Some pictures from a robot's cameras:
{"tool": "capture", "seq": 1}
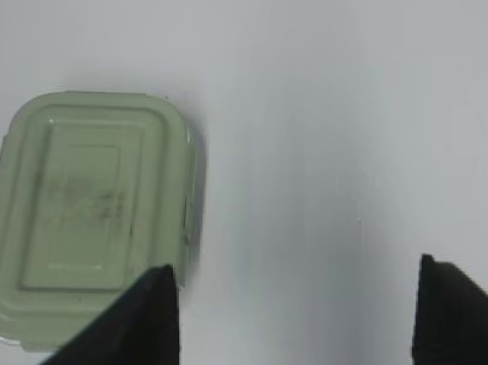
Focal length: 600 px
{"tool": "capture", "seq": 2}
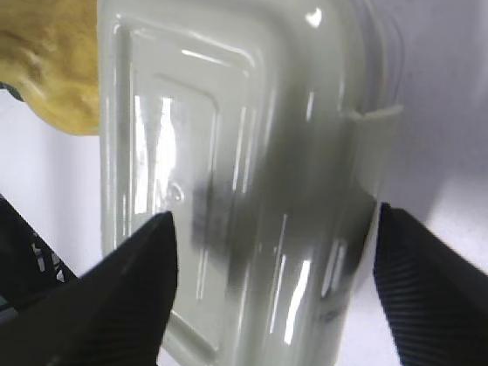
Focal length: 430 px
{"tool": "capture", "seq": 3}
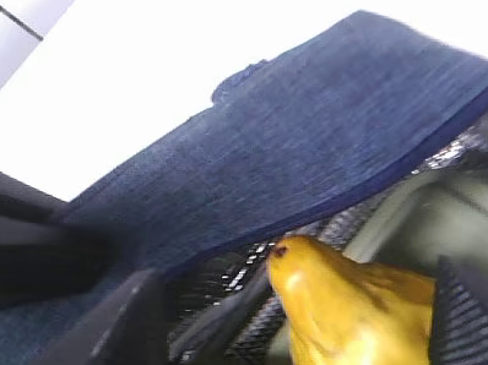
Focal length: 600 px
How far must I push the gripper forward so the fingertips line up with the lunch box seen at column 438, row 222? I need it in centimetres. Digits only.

15.7

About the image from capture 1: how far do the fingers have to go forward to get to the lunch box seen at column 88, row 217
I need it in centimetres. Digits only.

18.4

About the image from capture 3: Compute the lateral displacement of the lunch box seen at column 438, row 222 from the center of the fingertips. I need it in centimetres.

right: 7.0

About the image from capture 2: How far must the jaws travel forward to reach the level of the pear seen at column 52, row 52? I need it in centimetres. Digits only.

8.8

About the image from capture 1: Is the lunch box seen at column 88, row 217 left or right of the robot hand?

left

